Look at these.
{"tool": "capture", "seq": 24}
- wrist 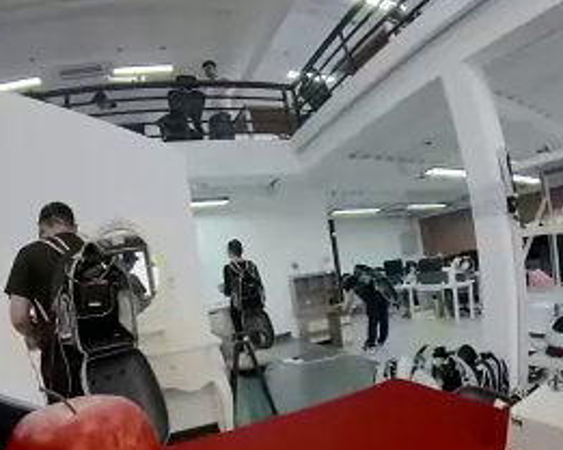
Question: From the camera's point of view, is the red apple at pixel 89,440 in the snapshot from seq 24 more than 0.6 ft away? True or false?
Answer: False.

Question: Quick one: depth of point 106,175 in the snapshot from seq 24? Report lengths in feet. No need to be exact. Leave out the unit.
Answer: 7

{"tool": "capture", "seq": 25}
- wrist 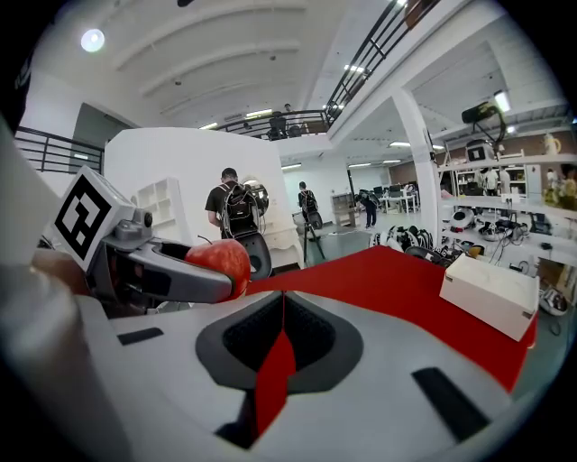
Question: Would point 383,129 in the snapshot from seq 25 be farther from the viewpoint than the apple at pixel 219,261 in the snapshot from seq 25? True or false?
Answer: True.

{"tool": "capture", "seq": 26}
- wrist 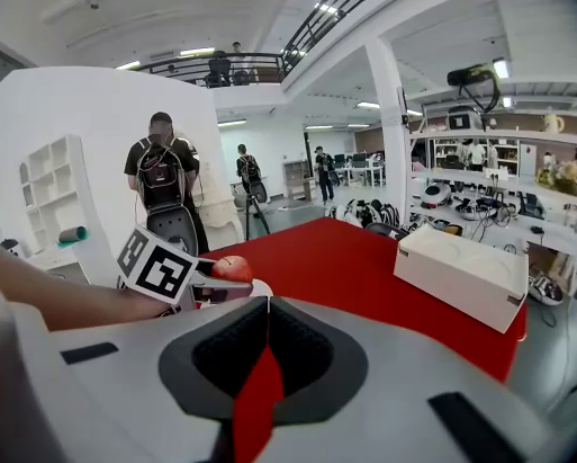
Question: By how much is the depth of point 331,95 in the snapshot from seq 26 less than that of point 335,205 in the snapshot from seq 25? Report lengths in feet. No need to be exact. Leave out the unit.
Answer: 4

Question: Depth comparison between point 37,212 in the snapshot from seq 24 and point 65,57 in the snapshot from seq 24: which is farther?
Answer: point 65,57 in the snapshot from seq 24

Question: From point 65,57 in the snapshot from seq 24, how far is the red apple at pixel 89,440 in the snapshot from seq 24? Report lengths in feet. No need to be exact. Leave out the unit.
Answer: 25

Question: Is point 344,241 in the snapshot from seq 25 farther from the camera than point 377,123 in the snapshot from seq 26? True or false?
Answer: False.

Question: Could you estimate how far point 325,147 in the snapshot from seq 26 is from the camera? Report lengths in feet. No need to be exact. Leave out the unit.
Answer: 18

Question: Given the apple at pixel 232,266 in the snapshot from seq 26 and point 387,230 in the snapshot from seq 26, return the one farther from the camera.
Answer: point 387,230 in the snapshot from seq 26

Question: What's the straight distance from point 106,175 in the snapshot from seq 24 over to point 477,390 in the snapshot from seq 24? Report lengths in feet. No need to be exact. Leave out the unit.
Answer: 9

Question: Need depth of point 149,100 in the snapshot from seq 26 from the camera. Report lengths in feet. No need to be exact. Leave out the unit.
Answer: 4

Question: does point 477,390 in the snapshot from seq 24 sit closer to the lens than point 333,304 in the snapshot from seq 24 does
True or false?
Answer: True.

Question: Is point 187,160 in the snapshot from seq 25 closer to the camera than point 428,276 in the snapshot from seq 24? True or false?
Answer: True.

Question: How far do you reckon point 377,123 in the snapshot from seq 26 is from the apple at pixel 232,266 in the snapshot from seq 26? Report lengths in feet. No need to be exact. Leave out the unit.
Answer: 23

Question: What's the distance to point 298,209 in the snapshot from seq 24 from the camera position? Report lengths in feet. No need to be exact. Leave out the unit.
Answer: 18

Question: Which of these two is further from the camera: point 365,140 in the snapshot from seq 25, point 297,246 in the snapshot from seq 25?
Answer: point 365,140 in the snapshot from seq 25

